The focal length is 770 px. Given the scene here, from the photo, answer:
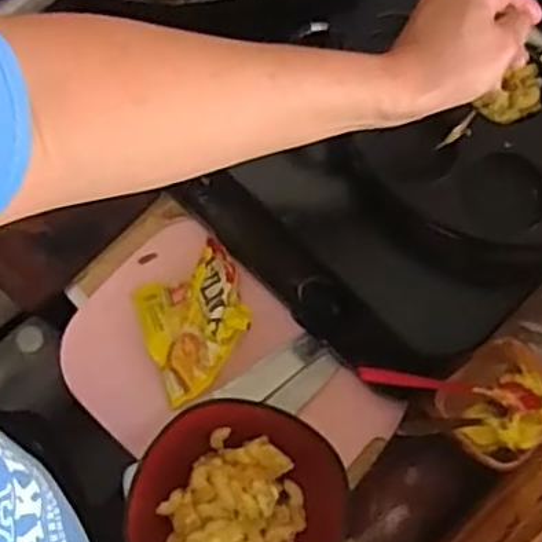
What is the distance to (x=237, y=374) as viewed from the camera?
733 mm

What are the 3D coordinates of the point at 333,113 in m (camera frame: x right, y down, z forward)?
(0.039, -0.097, 0.481)

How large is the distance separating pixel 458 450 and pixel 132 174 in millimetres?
396

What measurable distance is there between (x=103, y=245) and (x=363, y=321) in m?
0.28

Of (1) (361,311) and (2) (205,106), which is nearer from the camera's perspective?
(2) (205,106)

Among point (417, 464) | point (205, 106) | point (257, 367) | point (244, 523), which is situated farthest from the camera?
point (257, 367)

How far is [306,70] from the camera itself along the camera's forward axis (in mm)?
463

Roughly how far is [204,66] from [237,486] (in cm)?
30.9

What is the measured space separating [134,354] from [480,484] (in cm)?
34.4

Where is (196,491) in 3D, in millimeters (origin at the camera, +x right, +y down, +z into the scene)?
(-57, 167, 580)

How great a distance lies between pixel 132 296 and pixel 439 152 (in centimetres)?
33.0

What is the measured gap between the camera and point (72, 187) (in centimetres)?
43.9

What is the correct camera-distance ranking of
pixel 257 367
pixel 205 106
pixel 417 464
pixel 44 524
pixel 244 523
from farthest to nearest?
pixel 257 367
pixel 417 464
pixel 244 523
pixel 205 106
pixel 44 524

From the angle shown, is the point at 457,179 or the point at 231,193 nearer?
the point at 457,179

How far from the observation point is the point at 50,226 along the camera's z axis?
765mm

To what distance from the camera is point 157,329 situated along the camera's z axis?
721 millimetres

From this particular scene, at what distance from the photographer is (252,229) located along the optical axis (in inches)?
28.94

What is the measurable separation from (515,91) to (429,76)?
0.17m

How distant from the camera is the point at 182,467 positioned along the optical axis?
0.59m

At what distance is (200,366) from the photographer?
2.372ft

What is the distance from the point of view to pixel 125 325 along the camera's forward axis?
2.475 ft

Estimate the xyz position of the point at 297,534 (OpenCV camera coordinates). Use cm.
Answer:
(2.0, 20.2, 58.4)

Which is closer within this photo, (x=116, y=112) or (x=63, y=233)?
(x=116, y=112)
